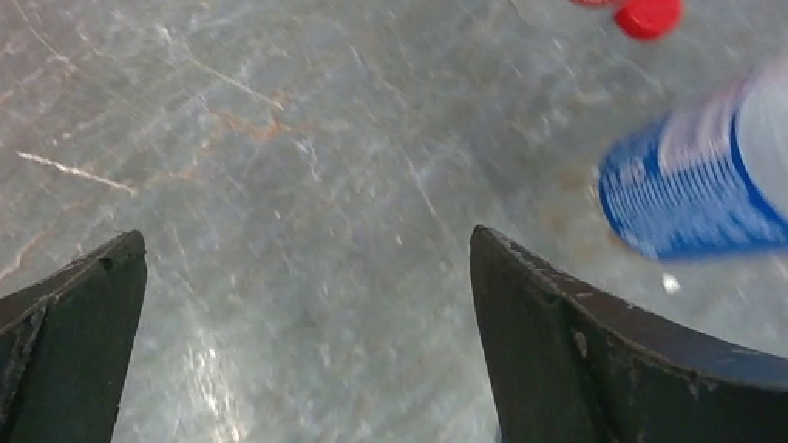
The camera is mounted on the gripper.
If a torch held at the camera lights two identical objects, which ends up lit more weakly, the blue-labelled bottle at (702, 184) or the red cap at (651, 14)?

The red cap

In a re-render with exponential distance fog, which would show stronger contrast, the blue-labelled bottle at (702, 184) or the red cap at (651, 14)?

The blue-labelled bottle

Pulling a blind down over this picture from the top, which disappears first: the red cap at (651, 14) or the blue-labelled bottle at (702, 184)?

The red cap

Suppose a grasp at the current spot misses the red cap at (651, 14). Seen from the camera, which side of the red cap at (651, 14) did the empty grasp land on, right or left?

Left

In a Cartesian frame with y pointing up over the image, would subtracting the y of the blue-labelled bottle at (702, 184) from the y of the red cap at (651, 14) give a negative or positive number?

Positive

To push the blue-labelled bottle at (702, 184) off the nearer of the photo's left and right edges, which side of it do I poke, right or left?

Left

